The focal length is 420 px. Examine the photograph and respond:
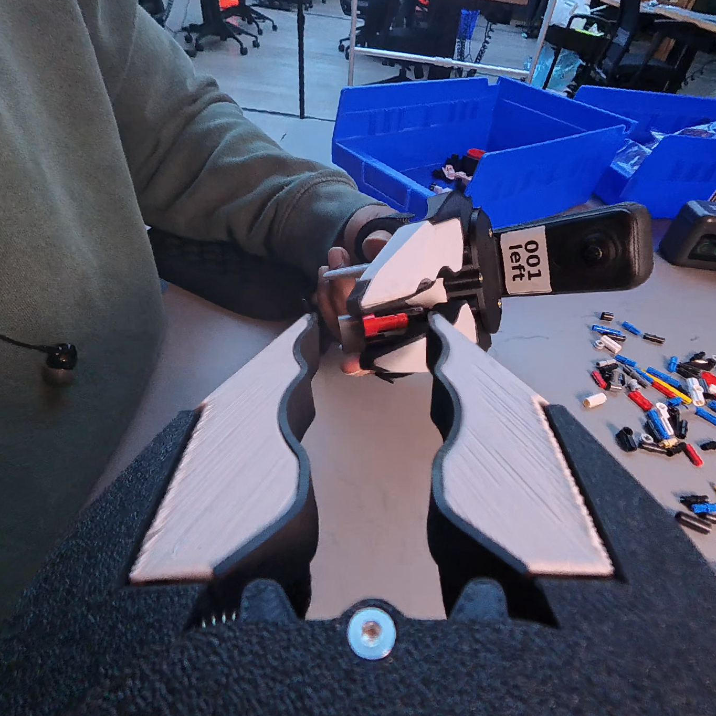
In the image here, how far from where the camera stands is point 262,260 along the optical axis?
0.37 metres

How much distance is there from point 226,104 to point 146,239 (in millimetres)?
160

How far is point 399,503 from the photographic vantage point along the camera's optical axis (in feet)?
0.78

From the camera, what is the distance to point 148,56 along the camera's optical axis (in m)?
0.31

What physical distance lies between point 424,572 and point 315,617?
0.06 metres

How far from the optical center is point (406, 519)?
23.2 centimetres

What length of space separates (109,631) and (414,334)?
126mm

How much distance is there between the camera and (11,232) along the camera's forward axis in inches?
7.71

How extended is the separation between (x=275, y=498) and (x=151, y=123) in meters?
0.35

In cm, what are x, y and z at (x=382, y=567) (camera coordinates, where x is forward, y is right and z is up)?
(21.3, 1.4, -10.6)

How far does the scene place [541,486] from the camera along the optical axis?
7.4 cm

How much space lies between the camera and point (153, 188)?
1.151ft

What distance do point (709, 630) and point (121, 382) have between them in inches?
11.01

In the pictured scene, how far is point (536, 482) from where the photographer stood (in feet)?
0.24

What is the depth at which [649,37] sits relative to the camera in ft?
10.70

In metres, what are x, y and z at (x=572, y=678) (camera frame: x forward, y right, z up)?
(0.046, 0.024, -0.036)

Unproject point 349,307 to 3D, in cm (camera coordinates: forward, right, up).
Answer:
(14.7, -0.2, 1.7)
